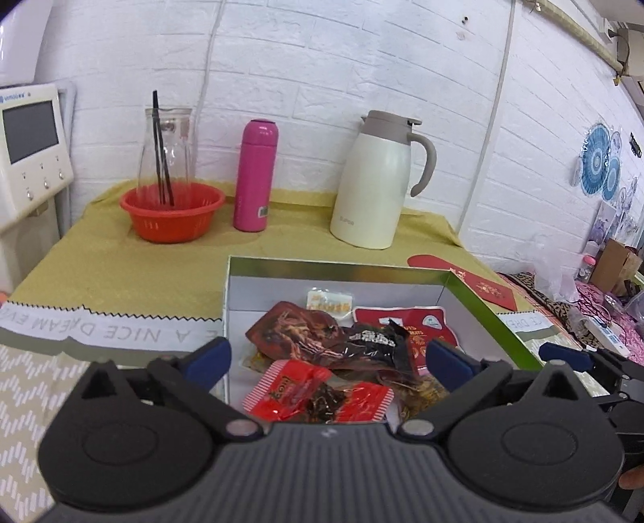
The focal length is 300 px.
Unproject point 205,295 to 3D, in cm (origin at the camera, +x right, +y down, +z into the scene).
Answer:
(-14.9, 3.3, 33.1)

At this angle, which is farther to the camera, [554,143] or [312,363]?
[554,143]

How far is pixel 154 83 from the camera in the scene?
0.408 metres

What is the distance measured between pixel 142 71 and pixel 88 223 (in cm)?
30.0

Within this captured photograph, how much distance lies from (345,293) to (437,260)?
31.6 cm

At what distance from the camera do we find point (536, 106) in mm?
626

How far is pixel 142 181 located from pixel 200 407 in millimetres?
449

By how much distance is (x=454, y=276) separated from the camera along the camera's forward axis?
14.34 inches

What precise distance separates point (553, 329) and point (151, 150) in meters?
0.733

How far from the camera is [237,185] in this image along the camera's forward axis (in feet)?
1.614

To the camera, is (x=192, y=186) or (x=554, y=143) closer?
(x=192, y=186)

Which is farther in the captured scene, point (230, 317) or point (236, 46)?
point (236, 46)

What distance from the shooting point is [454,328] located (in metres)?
0.354

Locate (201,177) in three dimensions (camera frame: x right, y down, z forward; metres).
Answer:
(-0.257, -0.178, 0.531)

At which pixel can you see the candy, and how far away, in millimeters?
(317, 396), 187 millimeters

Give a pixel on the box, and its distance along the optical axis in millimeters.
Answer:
(334, 268), 323 millimeters

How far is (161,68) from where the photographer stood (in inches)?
15.69

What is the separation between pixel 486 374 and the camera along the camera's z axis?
79 millimetres

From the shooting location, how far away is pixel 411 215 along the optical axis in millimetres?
678
